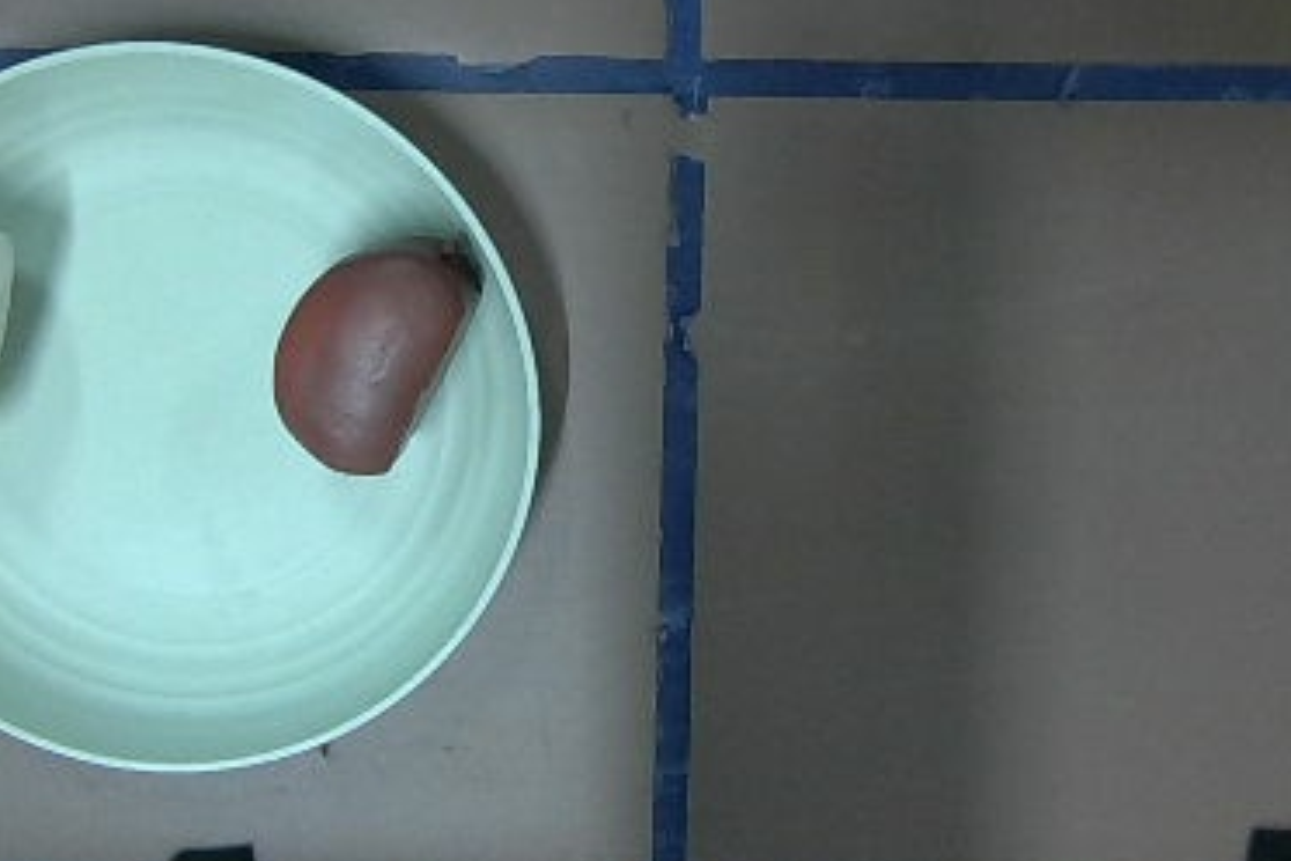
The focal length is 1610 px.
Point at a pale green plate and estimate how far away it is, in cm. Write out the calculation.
Location: (126, 578)
Opposite edges: (3, 728), (323, 88)
Size in the image = sqrt((323 - 3)^2 + (728 - 88)^2) = 716 px
Physical size ≈ 19.6 cm
Depth = focal length * physical size / size in the image = 1610 * 19.6 / 716 = 44.1 cm
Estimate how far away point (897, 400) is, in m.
0.458
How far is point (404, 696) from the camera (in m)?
0.469
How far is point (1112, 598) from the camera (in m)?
0.467
